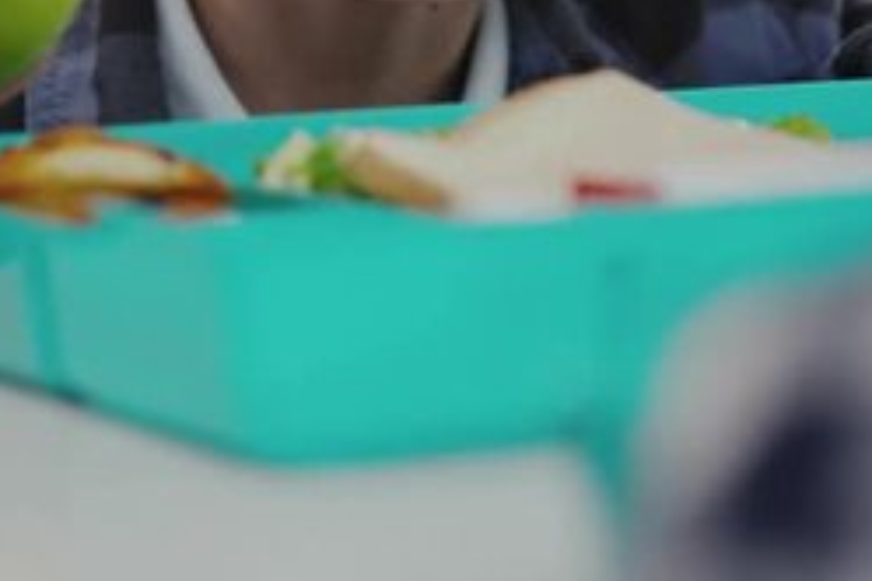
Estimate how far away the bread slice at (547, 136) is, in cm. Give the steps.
Edge pixels: (337, 160), (817, 145)
Actual span ≈ 9.6 cm
Apparent span = √((817 - 337)² + (160 - 145)²) = 480 px
Focal length ≈ 4920 px
Depth = focal length · actual span / apparent span = 4920 · 9.6 / 480 = 98.4 cm
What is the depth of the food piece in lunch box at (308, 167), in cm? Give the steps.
Edge pixels: (258, 181), (353, 184)
Actual span ≈ 1.9 cm
Apparent span = √((353 - 258)² + (184 - 181)²) = 95 px
Depth = focal length · actual span / apparent span = 4920 · 1.9 / 95 = 98.4 cm
